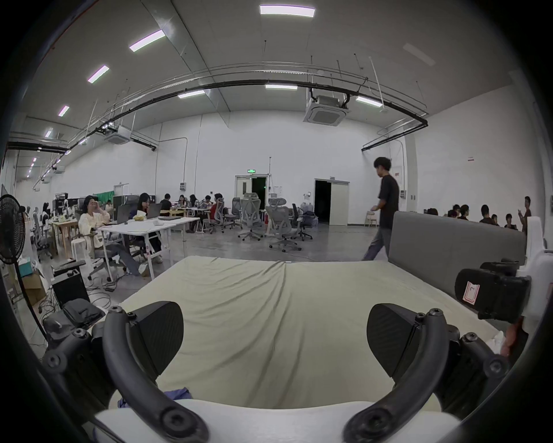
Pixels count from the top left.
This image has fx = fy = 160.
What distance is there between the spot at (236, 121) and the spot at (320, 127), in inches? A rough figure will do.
It's about 142 in.
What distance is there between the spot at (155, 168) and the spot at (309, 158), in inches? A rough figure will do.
It's about 271 in.
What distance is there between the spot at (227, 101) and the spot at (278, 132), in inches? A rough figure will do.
It's about 98 in.
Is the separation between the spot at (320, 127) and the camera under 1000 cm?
yes
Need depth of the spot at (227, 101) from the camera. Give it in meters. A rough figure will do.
5.05 m from the camera.
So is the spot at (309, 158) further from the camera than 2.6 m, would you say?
yes
